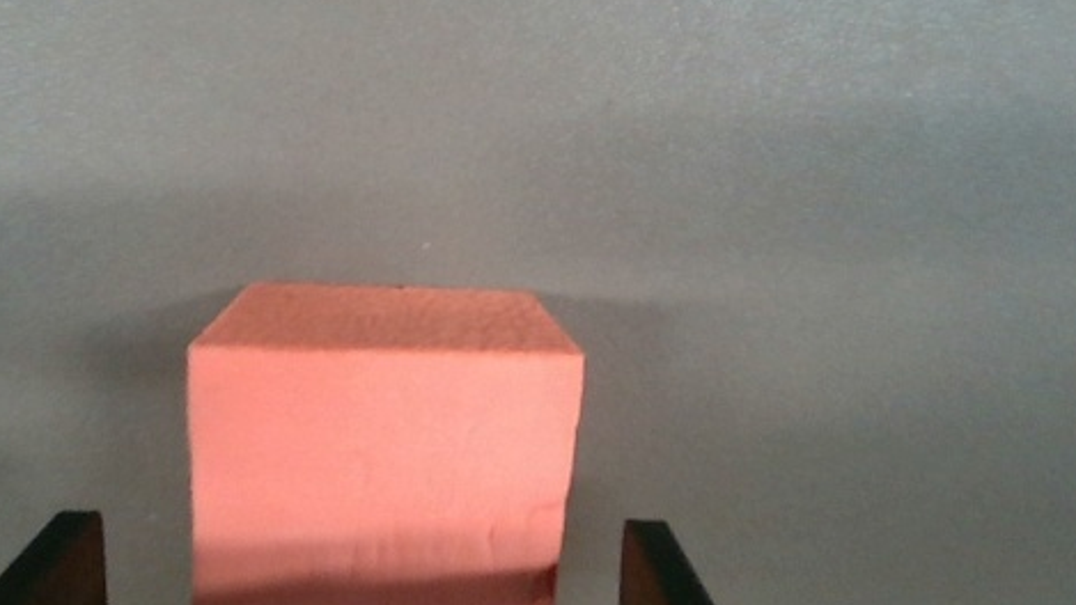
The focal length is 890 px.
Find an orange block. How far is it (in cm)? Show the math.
Pixel: (384, 429)
Opposite edges: (193, 502), (562, 515)
Size in the image = sqrt((562 - 193)^2 + (515 - 502)^2) = 369 px
Physical size ≈ 5.5 cm
Distance from the camera = focal length * physical size / size in the image = 890 * 5.5 / 369 = 13.3 cm
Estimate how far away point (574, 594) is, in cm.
19.4
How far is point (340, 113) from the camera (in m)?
0.181
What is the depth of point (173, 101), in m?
0.181
